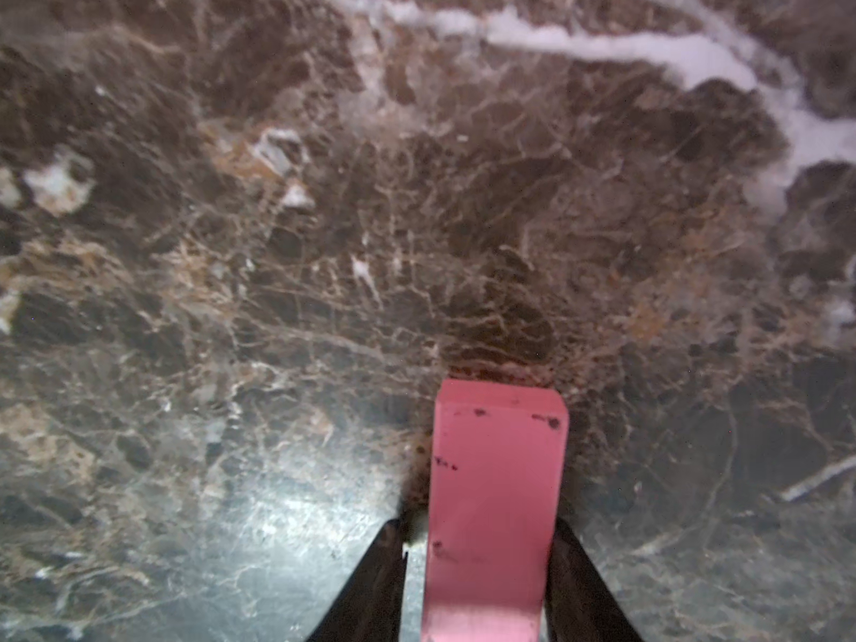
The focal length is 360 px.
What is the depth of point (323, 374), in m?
0.09
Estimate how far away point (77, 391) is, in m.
0.10
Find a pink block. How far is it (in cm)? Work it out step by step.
Location: (502, 426)
Edge pixels: (429, 510), (555, 520)
Size in the image = sqrt((555 - 429)^2 + (520 - 510)^2) = 126 px
Physical size: about 2.8 cm
Distance from the camera = focal length * physical size / size in the image = 360 * 2.8 / 126 = 8.0 cm
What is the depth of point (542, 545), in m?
0.08
